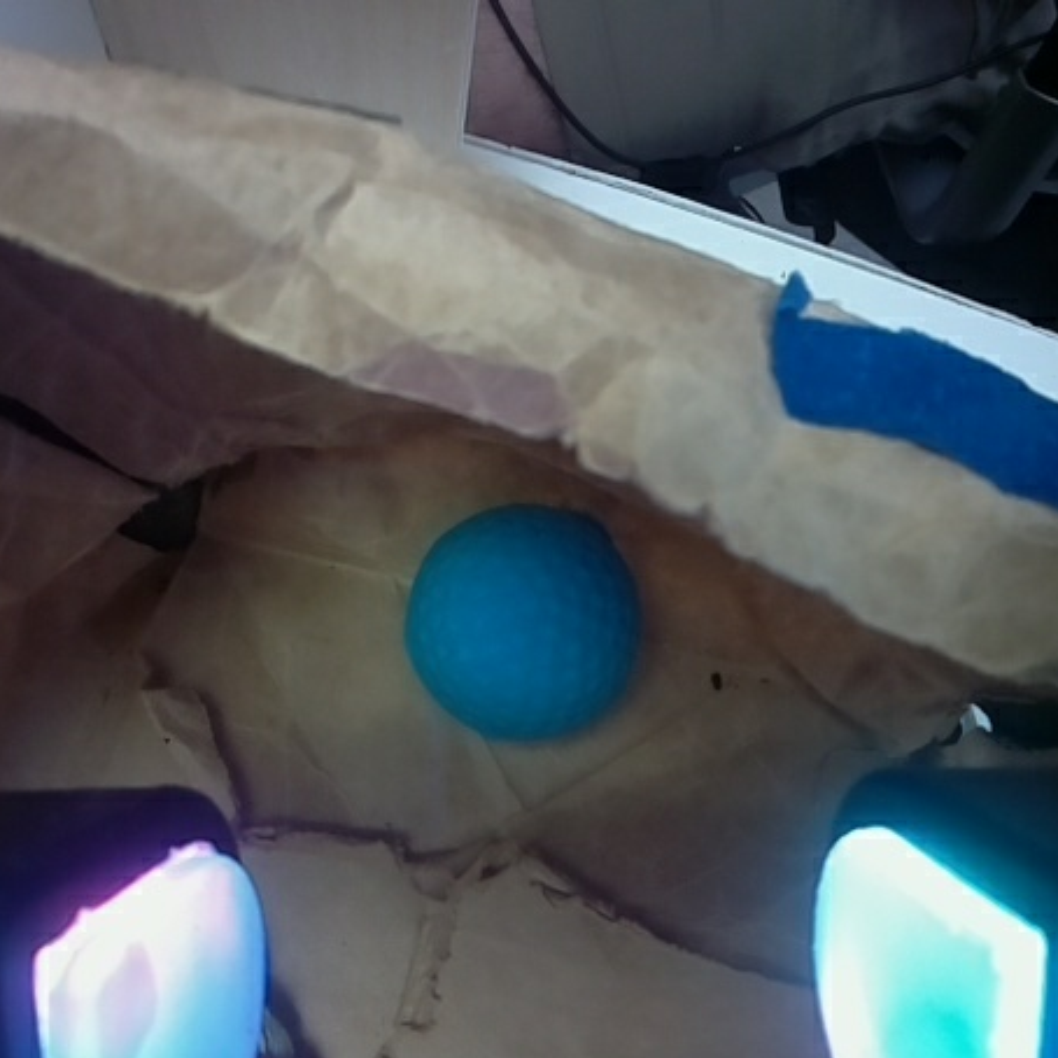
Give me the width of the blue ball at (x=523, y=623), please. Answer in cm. Approximately 3.9 centimeters
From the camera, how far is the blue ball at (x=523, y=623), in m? Approximately 0.122 meters
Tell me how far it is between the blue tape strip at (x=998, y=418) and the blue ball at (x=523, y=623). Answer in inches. Approximately 3.1 inches
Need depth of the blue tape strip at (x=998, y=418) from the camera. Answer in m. Approximately 0.055 meters
